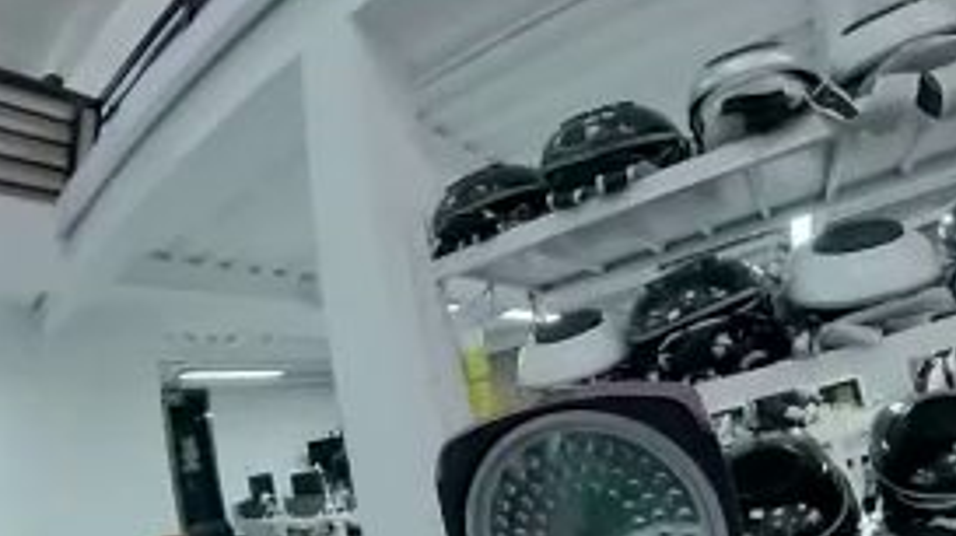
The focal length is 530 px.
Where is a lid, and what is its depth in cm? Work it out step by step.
Pixel: (593, 485)
Edge pixels: (440, 466), (733, 490)
Apparent size = √((733 − 440)² + (490 − 466)²) = 294 px
Actual size ≈ 25.9 cm
Depth = focal length × actual size / apparent size = 530 × 25.9 / 294 = 46.7 cm
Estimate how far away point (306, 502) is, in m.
5.65
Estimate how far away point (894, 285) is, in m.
0.83
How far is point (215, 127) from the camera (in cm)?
169.9
